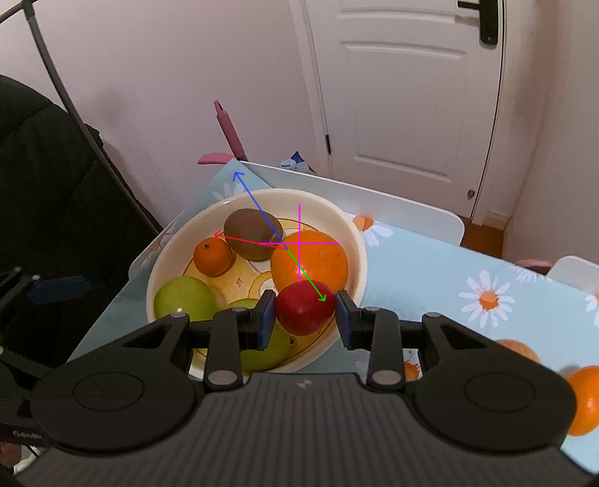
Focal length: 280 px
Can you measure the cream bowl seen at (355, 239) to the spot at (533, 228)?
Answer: As the crow flies, the cream bowl seen at (355, 239) to the spot at (533, 228) is 33.6 in.
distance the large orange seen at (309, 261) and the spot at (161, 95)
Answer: The distance from the large orange seen at (309, 261) to the spot at (161, 95) is 27.6 in.
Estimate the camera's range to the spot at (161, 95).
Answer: In this image, the depth of the spot at (161, 95) is roughly 24.6 in.
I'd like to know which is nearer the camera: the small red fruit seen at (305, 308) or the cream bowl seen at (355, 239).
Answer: Between the cream bowl seen at (355, 239) and the small red fruit seen at (305, 308), the nearer to the camera turns out to be the small red fruit.
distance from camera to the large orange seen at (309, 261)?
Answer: The z-distance from the camera to the large orange seen at (309, 261) is 8.0 in.
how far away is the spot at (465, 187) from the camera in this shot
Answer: The spot at (465, 187) sits 42.8 in from the camera.
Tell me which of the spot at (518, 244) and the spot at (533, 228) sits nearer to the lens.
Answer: Of the two, the spot at (518, 244) and the spot at (533, 228), the one nearest the camera is the spot at (533, 228).
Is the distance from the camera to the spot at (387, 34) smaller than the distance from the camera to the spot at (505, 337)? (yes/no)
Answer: no
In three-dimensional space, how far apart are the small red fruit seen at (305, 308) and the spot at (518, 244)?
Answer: A straight line from the small red fruit seen at (305, 308) to the spot at (518, 244) would be 42.5 in long.
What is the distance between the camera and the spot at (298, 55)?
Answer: The distance between the camera and the spot at (298, 55) comes out to 40.4 in.
